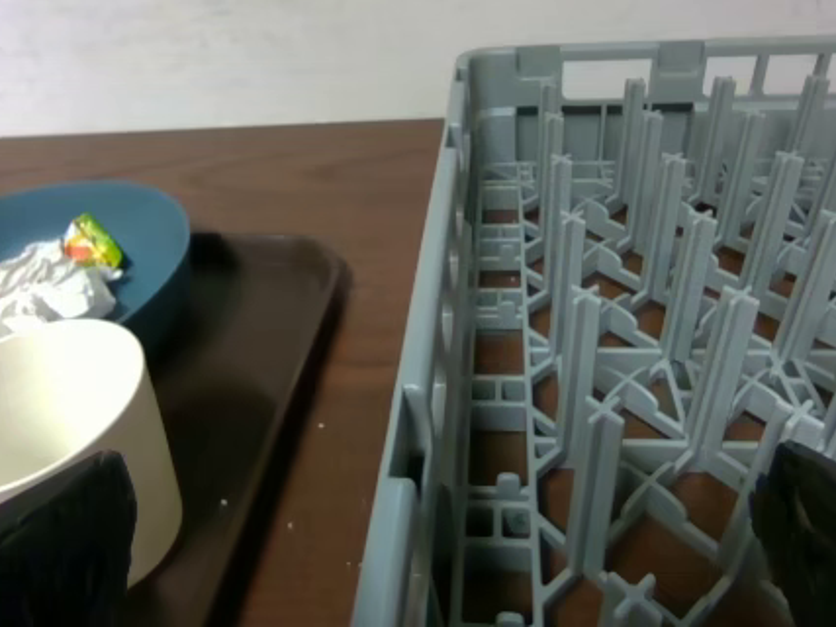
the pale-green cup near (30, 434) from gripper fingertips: 22 cm.
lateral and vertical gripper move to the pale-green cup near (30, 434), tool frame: 16 cm left; 9 cm down.
